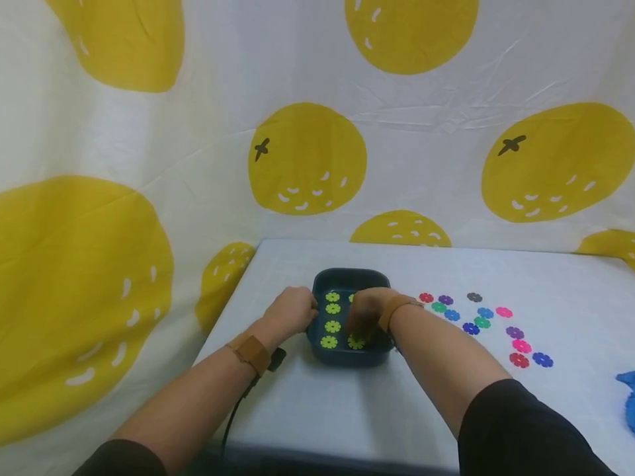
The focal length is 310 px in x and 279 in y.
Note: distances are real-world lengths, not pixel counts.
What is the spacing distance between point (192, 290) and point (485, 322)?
0.608m

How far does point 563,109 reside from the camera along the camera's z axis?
667mm

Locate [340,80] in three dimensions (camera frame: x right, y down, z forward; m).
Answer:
(0.051, -0.393, 0.683)

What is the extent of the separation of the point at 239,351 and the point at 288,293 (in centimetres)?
13.9

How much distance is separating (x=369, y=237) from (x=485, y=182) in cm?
34.4

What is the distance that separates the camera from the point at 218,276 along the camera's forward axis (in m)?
0.708

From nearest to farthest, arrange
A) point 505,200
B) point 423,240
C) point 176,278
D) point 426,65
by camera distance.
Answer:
point 176,278 < point 426,65 < point 505,200 < point 423,240

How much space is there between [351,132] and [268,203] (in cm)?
30.8

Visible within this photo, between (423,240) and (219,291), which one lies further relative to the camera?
(423,240)

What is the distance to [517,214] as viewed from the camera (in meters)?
0.813

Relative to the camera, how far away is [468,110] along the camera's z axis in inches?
26.79

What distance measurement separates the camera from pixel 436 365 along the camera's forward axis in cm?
32.4

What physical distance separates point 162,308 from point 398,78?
0.696 metres

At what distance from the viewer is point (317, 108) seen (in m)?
0.717

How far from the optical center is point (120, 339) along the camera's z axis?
441mm

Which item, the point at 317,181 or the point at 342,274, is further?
the point at 317,181

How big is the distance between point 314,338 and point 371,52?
67.0 cm

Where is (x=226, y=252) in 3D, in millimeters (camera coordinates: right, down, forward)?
(-215, 37, 729)

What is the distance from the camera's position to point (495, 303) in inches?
27.60

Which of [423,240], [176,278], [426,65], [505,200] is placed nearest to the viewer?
[176,278]

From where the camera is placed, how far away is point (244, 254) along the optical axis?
83.2cm

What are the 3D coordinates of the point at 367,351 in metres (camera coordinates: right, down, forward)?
(0.093, 0.234, 0.566)

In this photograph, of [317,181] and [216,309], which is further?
[317,181]
